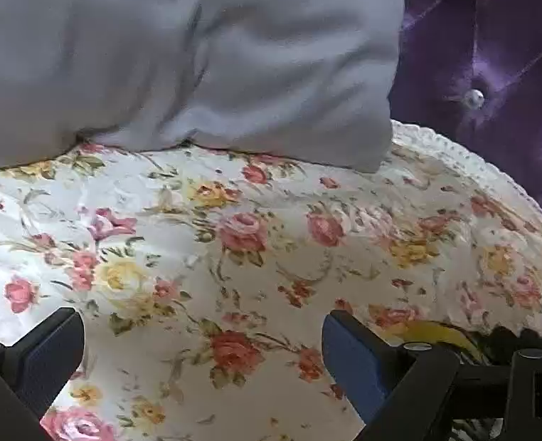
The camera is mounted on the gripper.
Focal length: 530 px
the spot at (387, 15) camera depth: 29.2 cm.
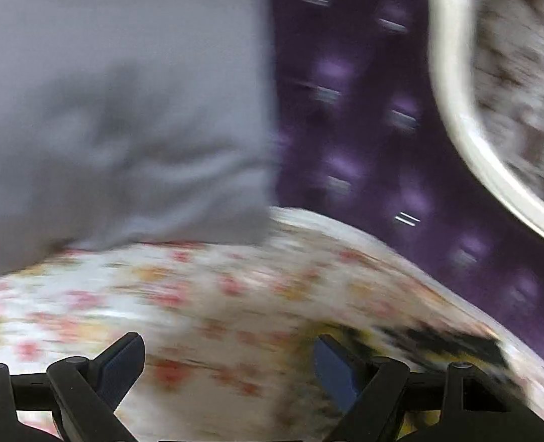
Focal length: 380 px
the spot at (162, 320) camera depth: 24.2 cm.
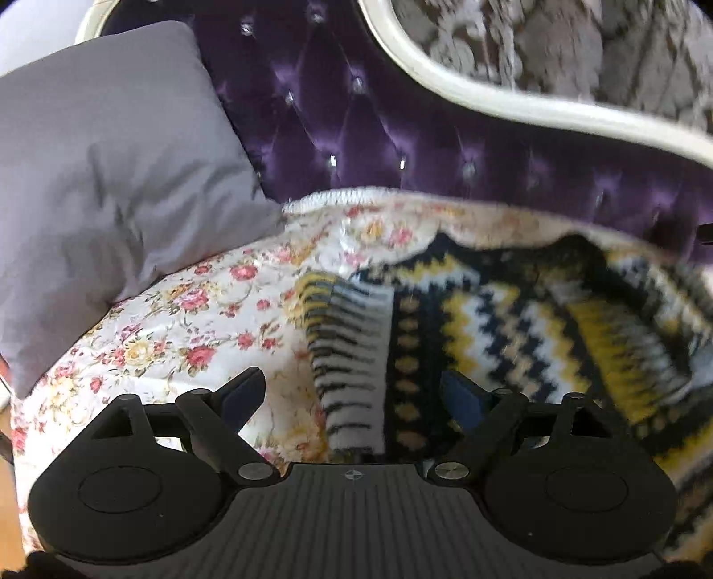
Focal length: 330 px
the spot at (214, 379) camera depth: 19.5 cm.
